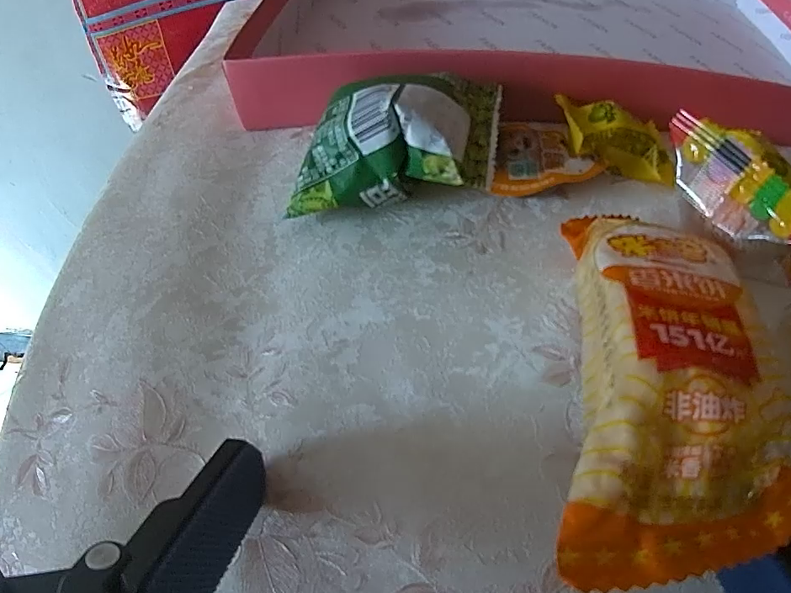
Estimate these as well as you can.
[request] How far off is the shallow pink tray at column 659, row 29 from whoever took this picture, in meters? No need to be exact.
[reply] 0.24 meters from the camera.
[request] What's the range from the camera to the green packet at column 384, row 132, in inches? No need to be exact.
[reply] Somewhere near 5 inches.
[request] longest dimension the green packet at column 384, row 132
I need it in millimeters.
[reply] It measures roughly 57 millimeters.
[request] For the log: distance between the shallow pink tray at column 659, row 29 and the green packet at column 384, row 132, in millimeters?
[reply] They're about 193 millimeters apart.
